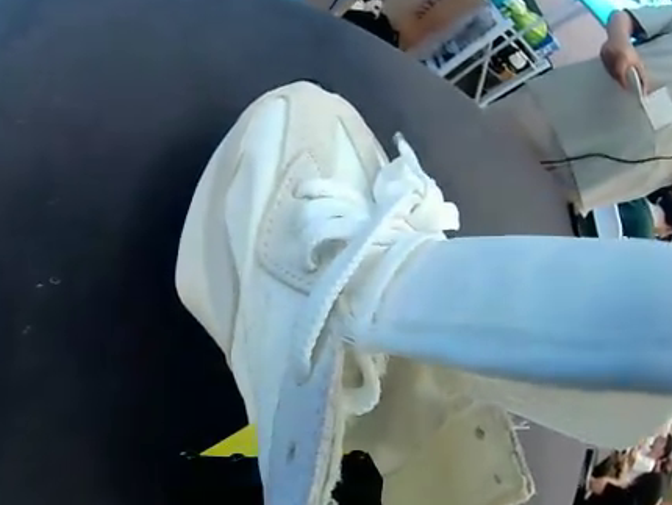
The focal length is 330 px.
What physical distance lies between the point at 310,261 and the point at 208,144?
0.487 ft

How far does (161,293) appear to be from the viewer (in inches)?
6.14

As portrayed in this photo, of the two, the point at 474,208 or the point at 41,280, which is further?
the point at 474,208

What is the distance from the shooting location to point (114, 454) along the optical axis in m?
0.118

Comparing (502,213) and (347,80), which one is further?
(502,213)

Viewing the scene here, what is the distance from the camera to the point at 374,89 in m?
0.299

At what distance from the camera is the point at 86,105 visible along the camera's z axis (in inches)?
6.09

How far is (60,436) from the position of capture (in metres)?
0.104

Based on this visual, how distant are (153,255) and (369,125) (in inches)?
8.16

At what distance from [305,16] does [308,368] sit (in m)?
0.356

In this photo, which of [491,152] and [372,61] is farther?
[491,152]

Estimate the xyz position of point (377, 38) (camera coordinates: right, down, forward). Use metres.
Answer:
(0.062, -0.262, 0.343)

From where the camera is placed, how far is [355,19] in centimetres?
148.3

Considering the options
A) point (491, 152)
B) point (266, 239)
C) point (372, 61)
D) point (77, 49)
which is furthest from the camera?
point (491, 152)

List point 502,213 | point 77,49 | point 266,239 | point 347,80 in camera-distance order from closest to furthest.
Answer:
point 266,239, point 77,49, point 347,80, point 502,213

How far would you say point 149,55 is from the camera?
7.36 inches

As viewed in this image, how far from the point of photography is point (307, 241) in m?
0.089

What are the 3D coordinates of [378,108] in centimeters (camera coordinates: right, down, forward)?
(4.5, -13.6, 29.2)

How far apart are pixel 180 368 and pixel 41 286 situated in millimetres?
90

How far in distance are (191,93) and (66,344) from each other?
0.180 metres

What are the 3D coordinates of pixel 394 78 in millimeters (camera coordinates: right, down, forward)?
(71, -191, 326)

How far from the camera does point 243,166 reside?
0.357 ft

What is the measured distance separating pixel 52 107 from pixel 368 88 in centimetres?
26.8
